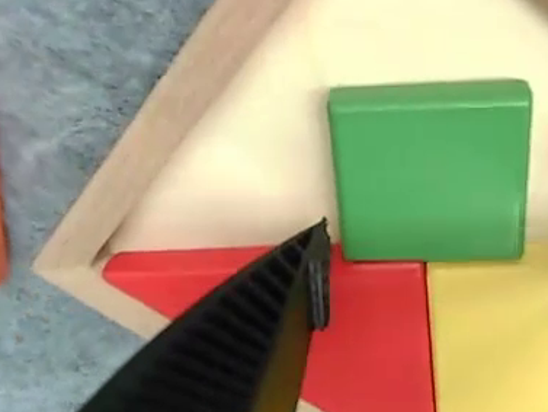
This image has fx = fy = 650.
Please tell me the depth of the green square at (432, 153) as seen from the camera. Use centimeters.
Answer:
12.1 centimeters
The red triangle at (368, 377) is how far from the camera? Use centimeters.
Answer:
14.9 centimeters
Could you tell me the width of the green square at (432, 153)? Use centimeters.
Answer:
3.6 centimeters
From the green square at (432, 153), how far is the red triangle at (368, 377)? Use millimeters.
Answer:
60 millimeters
